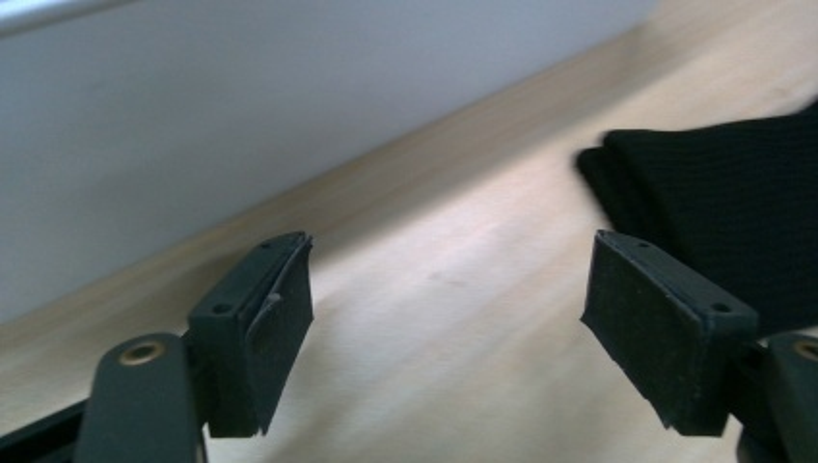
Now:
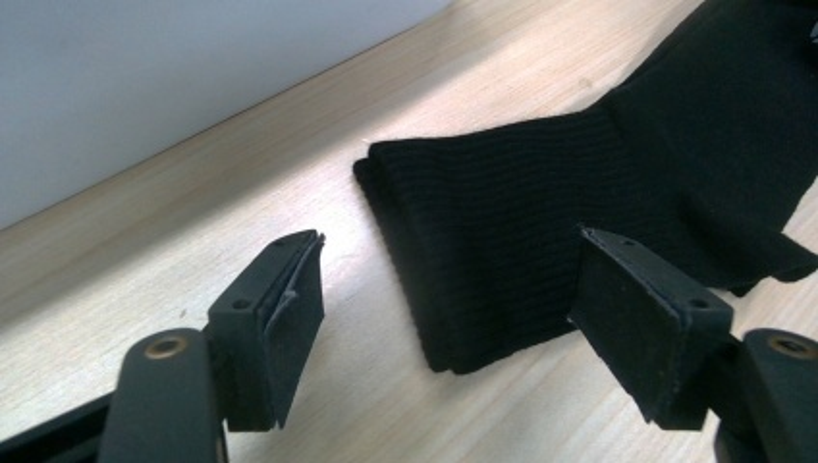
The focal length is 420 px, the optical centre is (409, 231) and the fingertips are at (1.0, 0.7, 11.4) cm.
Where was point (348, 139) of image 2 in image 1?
[560, 135]
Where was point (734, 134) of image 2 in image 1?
out of view
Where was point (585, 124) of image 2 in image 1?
[802, 125]
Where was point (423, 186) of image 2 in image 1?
[665, 171]
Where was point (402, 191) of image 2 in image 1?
[647, 174]
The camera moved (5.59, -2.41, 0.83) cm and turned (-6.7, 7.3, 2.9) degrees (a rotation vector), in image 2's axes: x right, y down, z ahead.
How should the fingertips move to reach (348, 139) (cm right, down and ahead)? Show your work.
In image 1: (560, 135)
Lens distortion: small
Corrected for the turn = (560, 135) rotated by (6.7, -7.3, -2.9) degrees = (500, 80)
Shift in x = 500 - 348 = 152 px
Pixels from centre = 500 - 409 = 91 px
Depth = (focal length · move right - pixels from centre · move ahead) / shift = (420 · 5.59 - 91 · 0.83) / 152 = (2347.8 - 75.53) / 152 = 2272.27 / 152 = 14.9 cm
Right of the camera = (x - centre x) · depth / focal length = (348 - 409) · 14.9 / 420 = -2.2 cm
Down from the camera = (y - centre y) · depth / focal length = (139 - 231) · 14.9 / 420 = -3.3 cm
From the fingertips = (right, down, depth) - fingertips = (-2.2, -3.3, 14.9) - (1.0, 0.7, 11.4) = (-3.2, -4.0, 3.5) cm
Would the fingertips close on that exact spot? no
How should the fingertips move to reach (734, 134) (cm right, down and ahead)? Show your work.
In image 1: out of view, so can't triangulate
Estimated depth ≈ 17.4 cm
Right of the camera ≈ 13.6 cm
Down from the camera ≈ -4.1 cm
From the fingertips = (right, down, depth) - fingertips = (13.6, -4.1, 17.4) - (1.0, 0.7, 11.4) = (12.6, -4.8, 6.0) cm
Would the fingertips close on that exact spot? no
